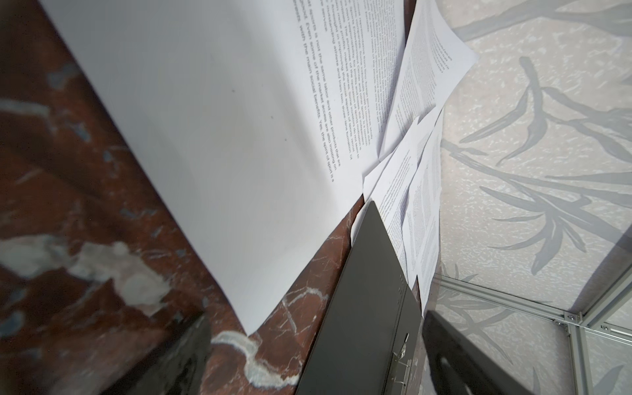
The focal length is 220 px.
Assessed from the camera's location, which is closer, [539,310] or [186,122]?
[186,122]

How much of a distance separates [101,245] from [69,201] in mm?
14

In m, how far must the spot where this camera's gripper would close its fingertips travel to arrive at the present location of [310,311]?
0.071

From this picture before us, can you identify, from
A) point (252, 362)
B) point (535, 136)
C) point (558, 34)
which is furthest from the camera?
point (535, 136)

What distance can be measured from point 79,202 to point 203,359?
0.228 ft

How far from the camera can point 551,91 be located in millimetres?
372

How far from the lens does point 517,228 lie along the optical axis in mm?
581

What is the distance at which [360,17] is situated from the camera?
0.174 metres

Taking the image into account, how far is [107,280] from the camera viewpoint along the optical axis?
0.226ft

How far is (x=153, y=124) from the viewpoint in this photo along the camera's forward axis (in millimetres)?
74

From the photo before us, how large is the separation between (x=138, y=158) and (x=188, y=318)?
0.061 metres

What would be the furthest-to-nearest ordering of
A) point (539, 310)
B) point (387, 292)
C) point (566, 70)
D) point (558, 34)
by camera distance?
point (539, 310) → point (566, 70) → point (558, 34) → point (387, 292)

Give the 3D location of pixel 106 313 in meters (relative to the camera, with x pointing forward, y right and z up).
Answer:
(0.070, -0.066, -0.035)

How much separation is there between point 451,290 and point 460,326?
120 millimetres

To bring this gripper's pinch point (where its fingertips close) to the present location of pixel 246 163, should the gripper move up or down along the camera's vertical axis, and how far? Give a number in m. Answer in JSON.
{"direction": "up", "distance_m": 0.065}

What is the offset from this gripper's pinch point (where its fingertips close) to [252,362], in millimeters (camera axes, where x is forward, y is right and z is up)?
(26, -33, -34)

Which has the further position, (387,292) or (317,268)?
(387,292)

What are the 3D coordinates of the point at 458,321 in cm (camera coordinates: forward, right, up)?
(79.1, 51.1, -41.8)

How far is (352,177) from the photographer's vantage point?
0.189 meters

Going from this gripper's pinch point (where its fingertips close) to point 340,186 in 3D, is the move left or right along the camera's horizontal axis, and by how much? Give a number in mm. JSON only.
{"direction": "right", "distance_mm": 20}

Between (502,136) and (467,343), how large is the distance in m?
0.532

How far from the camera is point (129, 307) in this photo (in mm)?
74

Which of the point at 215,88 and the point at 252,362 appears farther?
the point at 252,362

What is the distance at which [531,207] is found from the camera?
52.5 cm

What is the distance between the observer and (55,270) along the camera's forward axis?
60 millimetres

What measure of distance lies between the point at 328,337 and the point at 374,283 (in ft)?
0.306

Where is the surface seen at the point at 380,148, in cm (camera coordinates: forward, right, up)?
(23.1, 6.8, 4.6)
